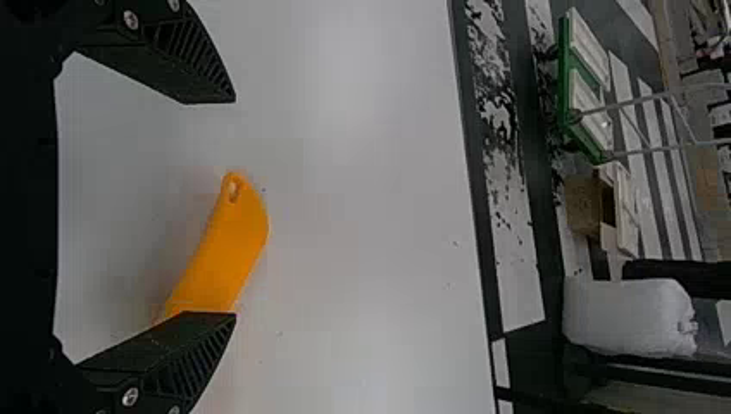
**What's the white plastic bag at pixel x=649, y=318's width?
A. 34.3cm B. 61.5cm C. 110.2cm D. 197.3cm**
A

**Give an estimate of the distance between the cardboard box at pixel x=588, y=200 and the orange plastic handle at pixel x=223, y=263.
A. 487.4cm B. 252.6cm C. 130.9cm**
B

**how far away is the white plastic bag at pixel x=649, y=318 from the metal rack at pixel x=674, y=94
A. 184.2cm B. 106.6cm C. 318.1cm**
B

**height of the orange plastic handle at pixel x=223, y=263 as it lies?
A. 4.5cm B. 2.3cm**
B

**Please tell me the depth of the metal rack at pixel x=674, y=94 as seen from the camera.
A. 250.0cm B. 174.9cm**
B

